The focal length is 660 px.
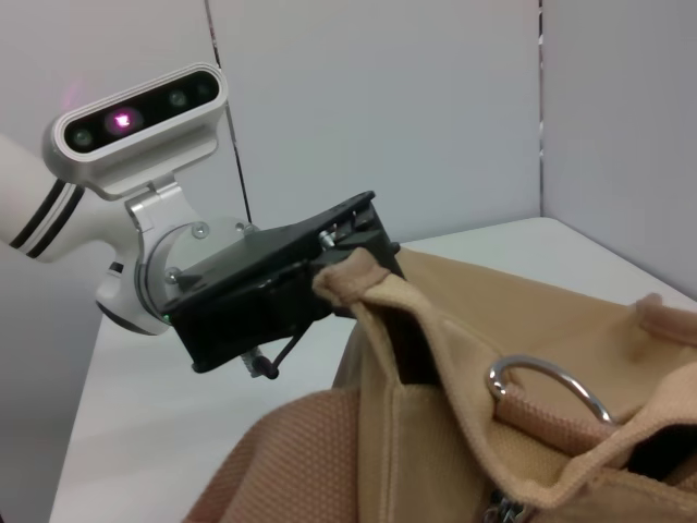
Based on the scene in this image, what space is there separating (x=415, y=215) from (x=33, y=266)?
48.1cm

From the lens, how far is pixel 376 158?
2.791ft

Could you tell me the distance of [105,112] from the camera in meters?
0.32

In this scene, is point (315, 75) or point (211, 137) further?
point (315, 75)

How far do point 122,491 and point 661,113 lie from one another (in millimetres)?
599

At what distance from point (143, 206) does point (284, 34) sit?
0.48m

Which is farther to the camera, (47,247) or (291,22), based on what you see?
(291,22)

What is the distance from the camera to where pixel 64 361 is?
84.7cm

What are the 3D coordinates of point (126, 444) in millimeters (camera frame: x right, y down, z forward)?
(-191, 151, 554)

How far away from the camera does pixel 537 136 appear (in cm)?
89.2

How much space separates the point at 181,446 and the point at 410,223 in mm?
461

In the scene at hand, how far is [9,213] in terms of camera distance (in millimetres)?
417

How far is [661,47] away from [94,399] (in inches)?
25.10

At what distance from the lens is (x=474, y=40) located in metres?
0.83

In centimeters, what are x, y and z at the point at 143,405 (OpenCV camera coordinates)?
(-19.3, 13.0, 60.2)

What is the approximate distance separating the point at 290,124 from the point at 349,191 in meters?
0.12

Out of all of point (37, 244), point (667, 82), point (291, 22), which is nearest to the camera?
point (37, 244)

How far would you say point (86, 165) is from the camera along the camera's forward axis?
1.042ft

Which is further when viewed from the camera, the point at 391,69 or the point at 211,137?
the point at 391,69

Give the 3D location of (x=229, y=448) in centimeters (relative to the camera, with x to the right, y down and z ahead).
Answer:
(-10.2, 14.9, 53.3)

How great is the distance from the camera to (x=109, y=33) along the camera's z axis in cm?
72.7

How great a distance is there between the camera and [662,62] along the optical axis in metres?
0.65

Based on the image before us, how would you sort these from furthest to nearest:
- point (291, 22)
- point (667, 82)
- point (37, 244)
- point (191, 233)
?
1. point (291, 22)
2. point (667, 82)
3. point (37, 244)
4. point (191, 233)
